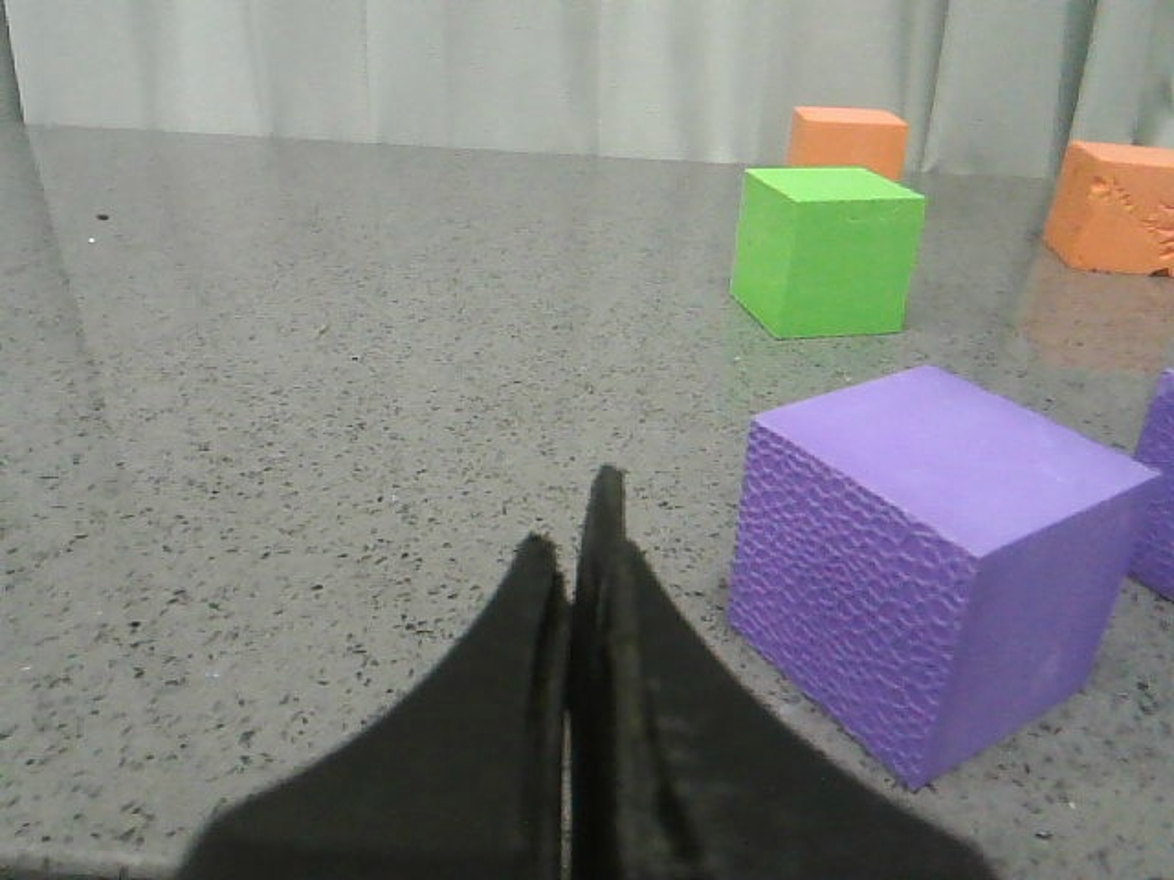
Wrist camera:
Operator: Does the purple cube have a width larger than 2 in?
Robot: yes
